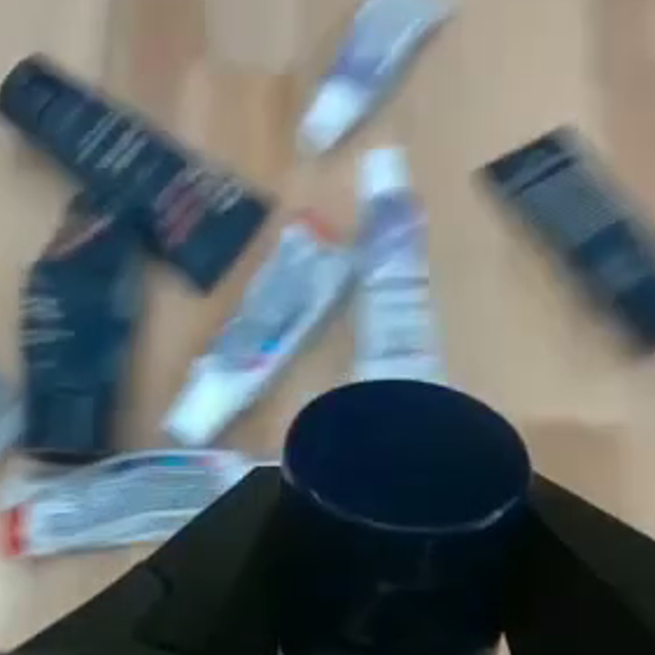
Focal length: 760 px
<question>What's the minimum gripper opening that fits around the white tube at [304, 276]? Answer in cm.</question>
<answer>About 2.5 centimeters.</answer>
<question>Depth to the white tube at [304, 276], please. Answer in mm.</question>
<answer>About 279 millimeters.</answer>
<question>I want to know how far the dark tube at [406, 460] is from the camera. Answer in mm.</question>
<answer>About 89 millimeters.</answer>
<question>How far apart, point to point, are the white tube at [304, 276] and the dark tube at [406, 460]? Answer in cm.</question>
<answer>About 19.5 centimeters.</answer>
